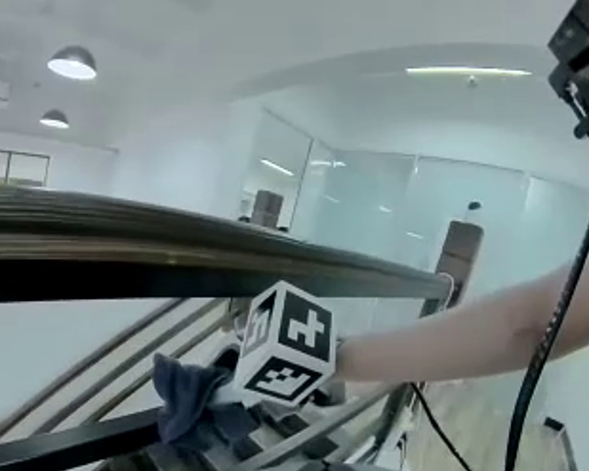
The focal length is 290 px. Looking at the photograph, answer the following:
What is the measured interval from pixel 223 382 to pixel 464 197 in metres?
3.205

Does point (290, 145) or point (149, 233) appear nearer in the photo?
point (149, 233)

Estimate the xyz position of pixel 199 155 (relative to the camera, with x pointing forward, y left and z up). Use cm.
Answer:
(323.5, 103.5, 90.2)

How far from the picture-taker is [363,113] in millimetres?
3837

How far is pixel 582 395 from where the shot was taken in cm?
152.2

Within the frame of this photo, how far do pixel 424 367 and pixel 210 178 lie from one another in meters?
3.007

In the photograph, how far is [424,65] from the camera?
1.563m

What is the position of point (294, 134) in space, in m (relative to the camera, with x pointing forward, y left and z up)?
(3.693, 0.010, 1.260)

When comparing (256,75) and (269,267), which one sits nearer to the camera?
(269,267)

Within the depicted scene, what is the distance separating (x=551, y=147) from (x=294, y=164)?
2.850 metres

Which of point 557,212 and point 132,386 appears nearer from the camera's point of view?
point 132,386

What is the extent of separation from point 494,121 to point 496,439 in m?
3.055

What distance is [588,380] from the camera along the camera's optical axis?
5.040 ft

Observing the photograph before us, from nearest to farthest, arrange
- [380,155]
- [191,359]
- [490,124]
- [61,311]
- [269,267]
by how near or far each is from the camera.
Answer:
[269,267]
[61,311]
[191,359]
[490,124]
[380,155]

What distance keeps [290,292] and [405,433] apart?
3.619 feet

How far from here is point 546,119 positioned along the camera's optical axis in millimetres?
2329

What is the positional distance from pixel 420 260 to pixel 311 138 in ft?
6.806

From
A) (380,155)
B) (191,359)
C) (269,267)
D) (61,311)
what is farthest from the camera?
(380,155)

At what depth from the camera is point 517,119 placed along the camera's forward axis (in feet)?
8.299

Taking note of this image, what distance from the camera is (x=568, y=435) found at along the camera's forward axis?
1.371 meters

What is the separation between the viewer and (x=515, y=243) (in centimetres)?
237.3

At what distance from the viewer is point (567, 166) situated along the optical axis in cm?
214.3

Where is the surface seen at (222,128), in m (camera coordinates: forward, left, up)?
(3.021, 0.734, 1.106)
